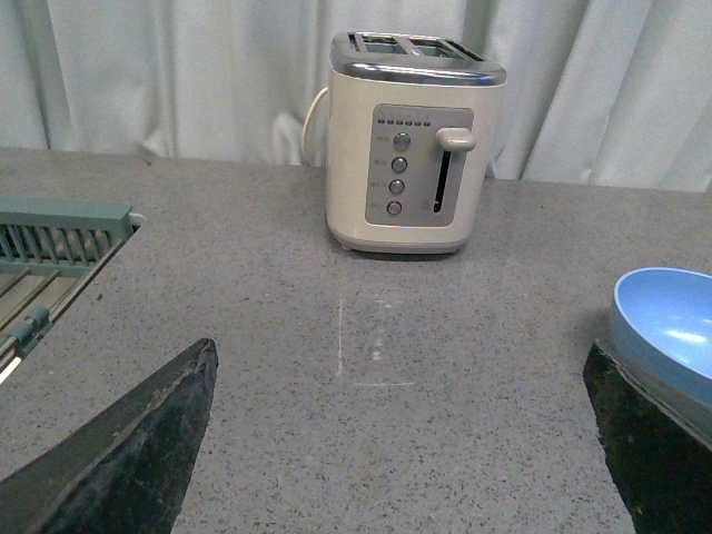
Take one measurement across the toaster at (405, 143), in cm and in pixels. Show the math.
Physical span: about 15.0 cm
Opposite edges: (329, 139), (490, 148)
Apparent span = sqrt((490 - 329)^2 + (148 - 139)^2) = 161 px
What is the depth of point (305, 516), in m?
0.240
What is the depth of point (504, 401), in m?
0.318
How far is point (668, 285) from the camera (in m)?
0.375
